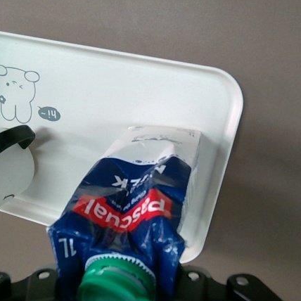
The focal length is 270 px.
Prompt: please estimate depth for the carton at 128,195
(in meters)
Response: 0.14 m

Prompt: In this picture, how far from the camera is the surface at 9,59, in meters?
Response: 0.30 m

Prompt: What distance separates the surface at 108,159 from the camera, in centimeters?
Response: 17 cm

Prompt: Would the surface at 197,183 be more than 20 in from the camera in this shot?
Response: No

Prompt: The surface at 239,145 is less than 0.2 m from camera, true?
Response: No

